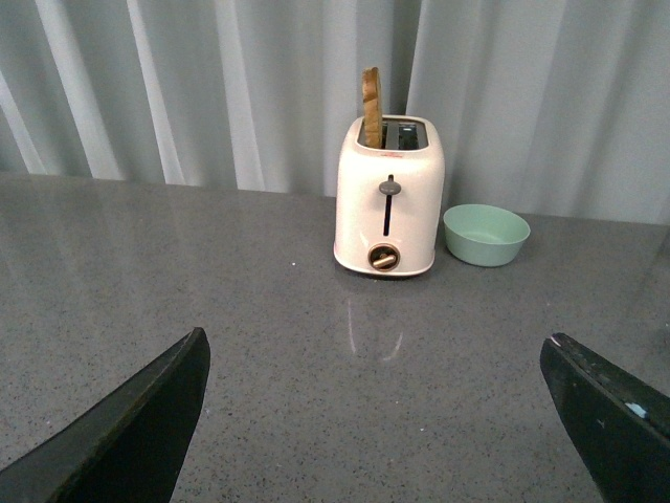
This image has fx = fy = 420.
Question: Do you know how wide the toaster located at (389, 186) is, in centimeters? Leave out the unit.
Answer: 12.2

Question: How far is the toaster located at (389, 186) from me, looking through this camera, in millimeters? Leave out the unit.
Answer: 454

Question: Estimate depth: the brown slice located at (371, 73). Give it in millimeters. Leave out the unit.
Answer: 508

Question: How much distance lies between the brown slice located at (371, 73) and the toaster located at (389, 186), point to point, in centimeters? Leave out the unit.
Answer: 15.7

